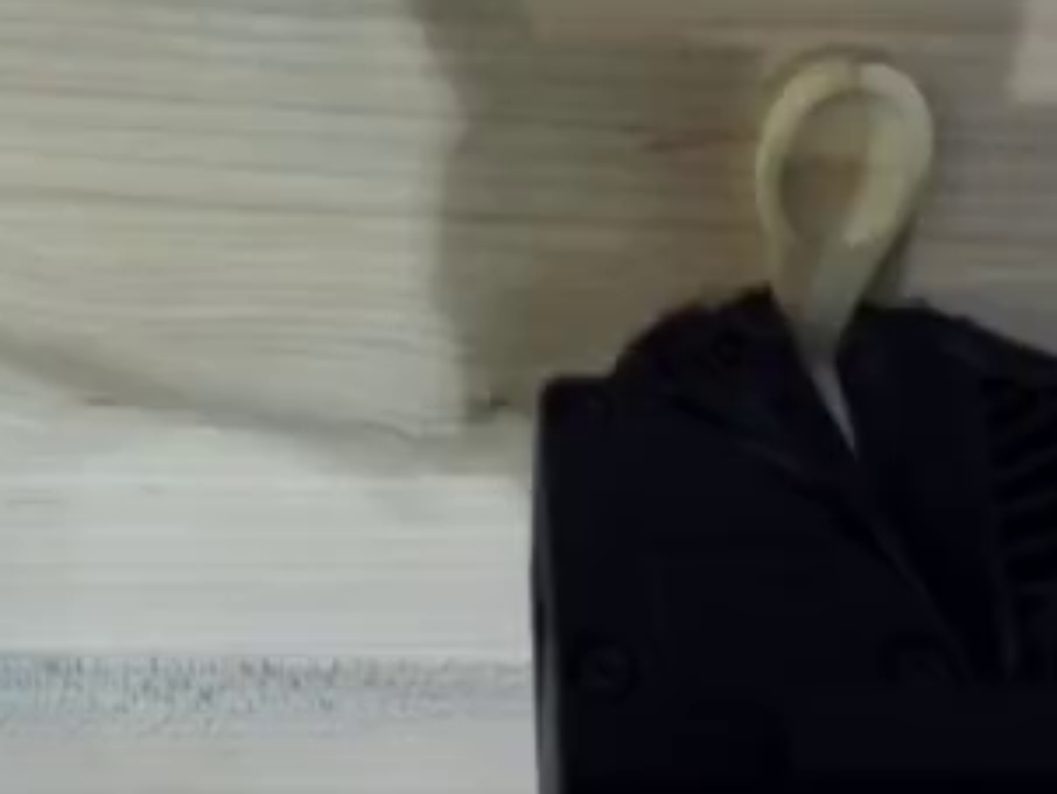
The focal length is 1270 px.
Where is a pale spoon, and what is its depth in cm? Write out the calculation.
Location: (841, 194)
Endpoints: (755, 194), (898, 251)
Size in pixels = sqrt((898 - 755)^2 + (251 - 194)^2) = 154 px
Actual size: about 2.5 cm
Distance = focal length * actual size / size in pixels = 1270 * 2.5 / 154 = 20.6 cm
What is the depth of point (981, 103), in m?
0.189
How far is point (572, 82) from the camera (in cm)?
18.7
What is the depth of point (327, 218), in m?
0.198
